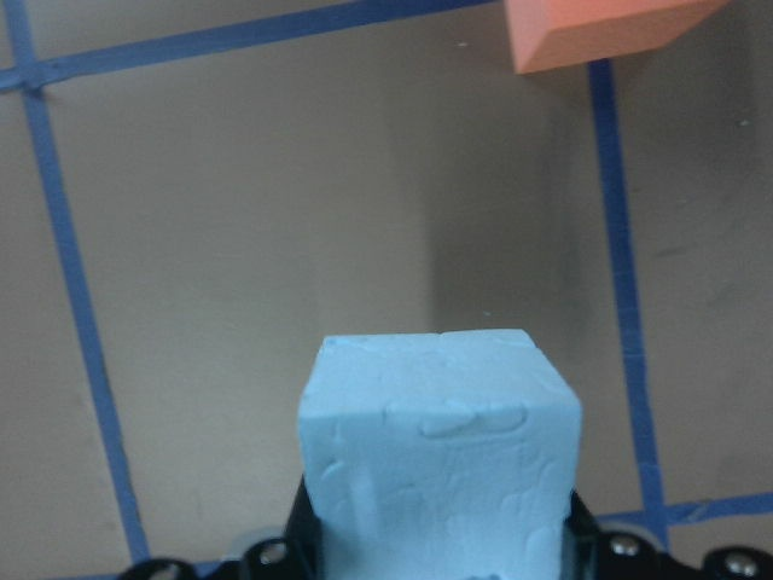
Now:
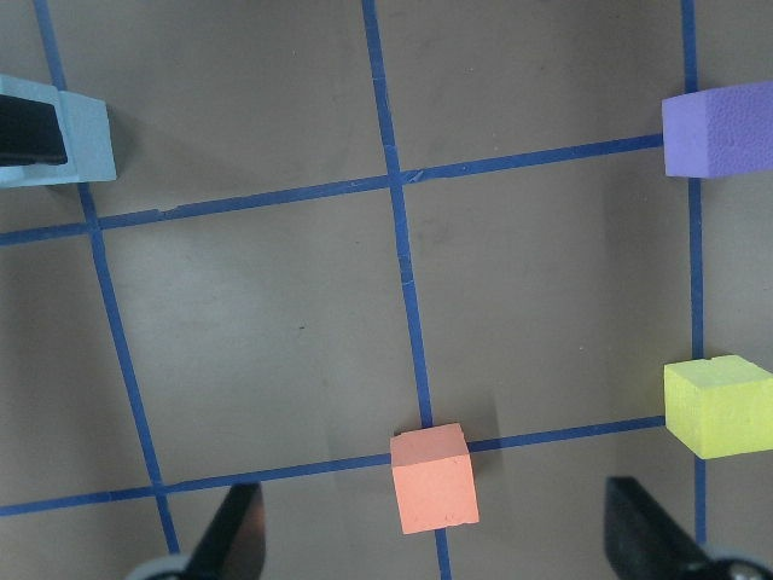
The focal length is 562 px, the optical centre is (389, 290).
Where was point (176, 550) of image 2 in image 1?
out of view
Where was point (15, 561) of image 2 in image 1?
out of view
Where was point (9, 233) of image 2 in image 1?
out of view
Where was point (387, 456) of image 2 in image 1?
out of view
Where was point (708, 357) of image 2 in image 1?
out of view
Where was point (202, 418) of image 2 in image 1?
out of view
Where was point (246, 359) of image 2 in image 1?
out of view
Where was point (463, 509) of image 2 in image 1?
out of view
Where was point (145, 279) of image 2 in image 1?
out of view
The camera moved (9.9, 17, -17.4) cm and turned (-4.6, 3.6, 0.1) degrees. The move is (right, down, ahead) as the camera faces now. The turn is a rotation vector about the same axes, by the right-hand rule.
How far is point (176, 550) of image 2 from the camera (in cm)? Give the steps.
In image 1: out of view, so can't triangulate
Estimated depth ≈ 51.3 cm
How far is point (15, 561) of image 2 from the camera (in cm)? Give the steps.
In image 1: out of view, so can't triangulate
Estimated depth ≈ 51.4 cm
